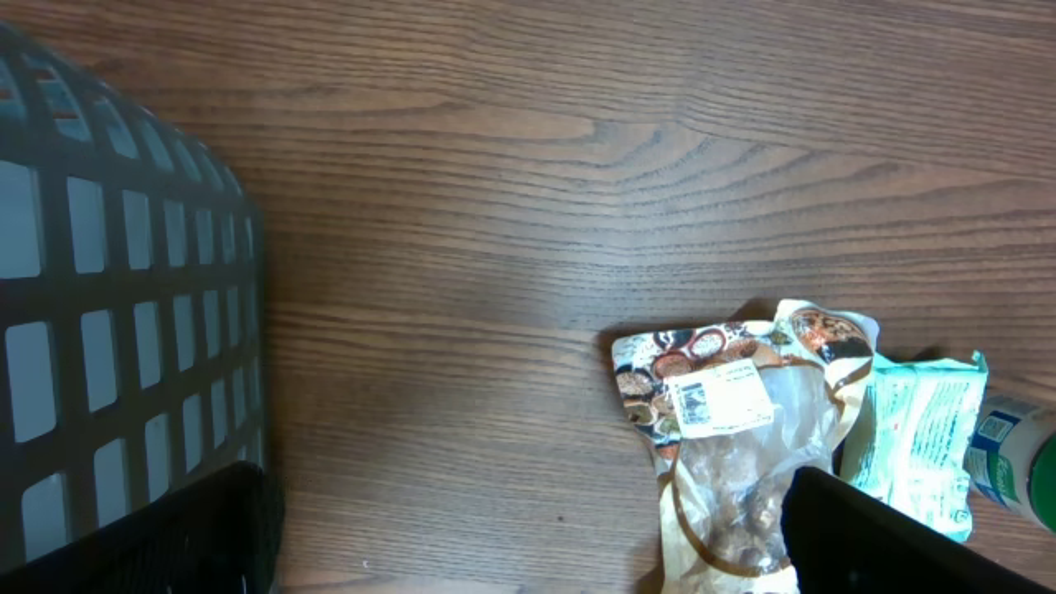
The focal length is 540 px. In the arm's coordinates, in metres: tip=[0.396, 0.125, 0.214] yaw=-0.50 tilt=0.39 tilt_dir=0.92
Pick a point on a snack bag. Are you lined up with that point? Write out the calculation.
Snack bag: pixel (743, 390)
Going straight down, the gripper lands at: (505, 330)
Error right in the image ≈ 0.126 m
Error up in the image ≈ -0.027 m
Image right, in the arm's axes = (cos(yaw), sin(yaw)) = (cos(-0.50), sin(-0.50)) = (0.878, -0.479)
Image up, in the arm's axes = (-sin(yaw), cos(yaw)) = (0.479, 0.878)
Move = error right × image right + error up × image up = 0.126 × (0.878, -0.479) + (-0.027) × (0.479, 0.878) = (0.098, -0.084) m
New position = tip + move = (0.396, 0.125) + (0.098, -0.084) = (0.494, 0.041) m
Distance to move = √(0.098² + (-0.084)²) = 0.129 m
Lined up (within 0.02 m)? 0.129 ≥ 0.02, so no
